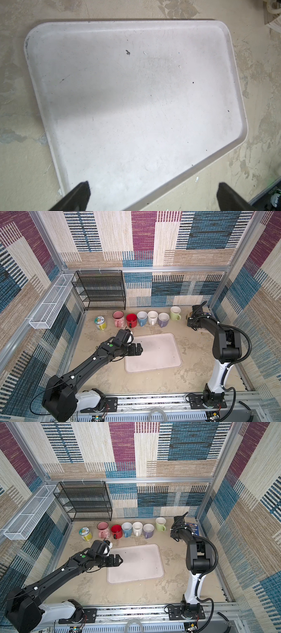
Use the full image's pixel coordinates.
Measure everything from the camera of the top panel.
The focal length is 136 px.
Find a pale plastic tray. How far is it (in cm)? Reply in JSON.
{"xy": [135, 108], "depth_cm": 22.2}
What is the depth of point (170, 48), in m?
0.26
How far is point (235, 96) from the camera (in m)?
0.33
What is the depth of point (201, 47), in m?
0.29
